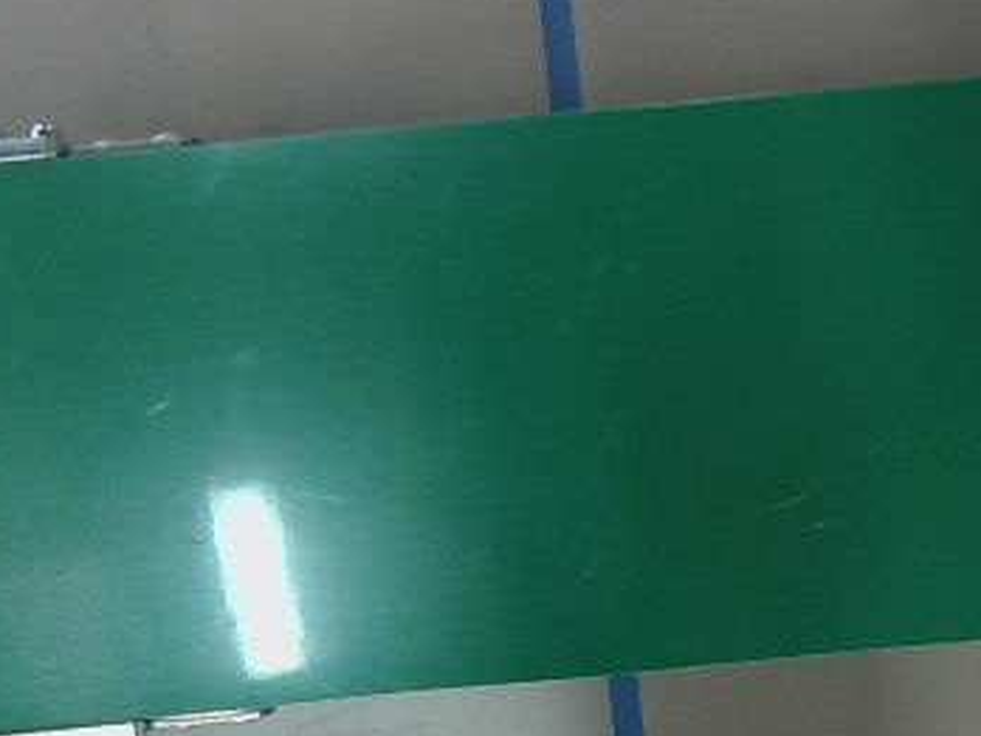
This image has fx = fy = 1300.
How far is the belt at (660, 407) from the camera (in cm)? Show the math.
Real span ≈ 14.9 cm
Opposite edges: (626, 112), (690, 667)
Apparent span = √((690 - 626)² + (667 - 112)²) = 559 px
Distance = focal length × real span / apparent span = 1300 × 14.9 / 559 = 34.7 cm
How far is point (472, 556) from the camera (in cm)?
35.4
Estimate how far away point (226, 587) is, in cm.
35.4
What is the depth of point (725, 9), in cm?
40.3
